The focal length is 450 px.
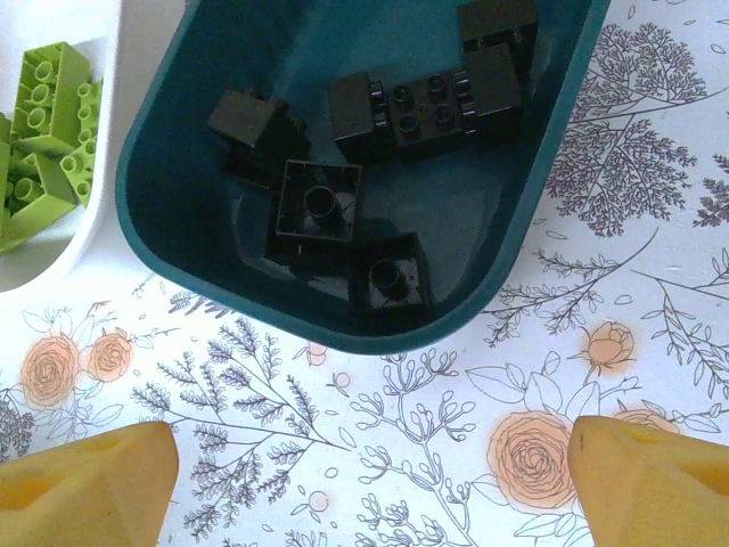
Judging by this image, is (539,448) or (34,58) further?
(34,58)

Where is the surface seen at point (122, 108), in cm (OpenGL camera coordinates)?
(-11.1, 7.4, -19.8)

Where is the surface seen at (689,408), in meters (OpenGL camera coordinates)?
(0.127, -0.053, -0.174)

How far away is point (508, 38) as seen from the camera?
0.629 ft

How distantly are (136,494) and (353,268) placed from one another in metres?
0.128

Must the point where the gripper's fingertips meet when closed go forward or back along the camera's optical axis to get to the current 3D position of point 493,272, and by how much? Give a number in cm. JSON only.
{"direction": "forward", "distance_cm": 4.4}

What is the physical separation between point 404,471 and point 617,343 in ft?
0.347

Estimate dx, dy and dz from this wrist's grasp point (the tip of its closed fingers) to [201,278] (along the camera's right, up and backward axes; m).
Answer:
(-0.062, 0.034, -0.070)

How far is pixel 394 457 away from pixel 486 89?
164 mm

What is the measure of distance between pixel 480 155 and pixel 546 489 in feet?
0.490

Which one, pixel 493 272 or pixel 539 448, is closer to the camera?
pixel 493 272

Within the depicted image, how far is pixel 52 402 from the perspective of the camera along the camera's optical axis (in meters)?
0.245

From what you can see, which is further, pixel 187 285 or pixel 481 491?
pixel 481 491

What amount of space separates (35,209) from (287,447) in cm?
19.3

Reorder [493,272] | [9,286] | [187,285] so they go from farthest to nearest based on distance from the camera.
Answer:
[9,286]
[187,285]
[493,272]

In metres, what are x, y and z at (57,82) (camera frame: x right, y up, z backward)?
(-0.183, 0.112, -0.259)

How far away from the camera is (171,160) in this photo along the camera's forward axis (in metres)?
0.200

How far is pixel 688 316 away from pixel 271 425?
0.620 ft

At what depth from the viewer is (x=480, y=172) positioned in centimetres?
21.1

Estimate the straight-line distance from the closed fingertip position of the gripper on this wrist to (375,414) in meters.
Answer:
0.113

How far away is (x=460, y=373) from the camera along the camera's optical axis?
197 mm

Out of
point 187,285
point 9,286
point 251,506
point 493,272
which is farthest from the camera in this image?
point 9,286

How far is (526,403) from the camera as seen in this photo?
0.188 metres

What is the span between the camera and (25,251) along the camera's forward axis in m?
0.267

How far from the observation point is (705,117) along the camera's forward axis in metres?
0.195

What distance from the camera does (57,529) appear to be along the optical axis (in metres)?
0.061

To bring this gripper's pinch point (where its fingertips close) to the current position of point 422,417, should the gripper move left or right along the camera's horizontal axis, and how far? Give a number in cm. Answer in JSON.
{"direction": "right", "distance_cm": 2.3}
